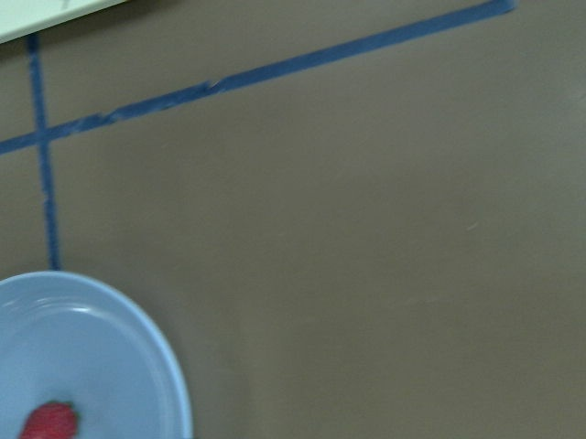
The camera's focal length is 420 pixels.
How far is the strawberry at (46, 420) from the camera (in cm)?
26.4
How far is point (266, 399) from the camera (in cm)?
26.4
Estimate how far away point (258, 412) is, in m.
0.26
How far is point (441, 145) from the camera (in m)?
0.26
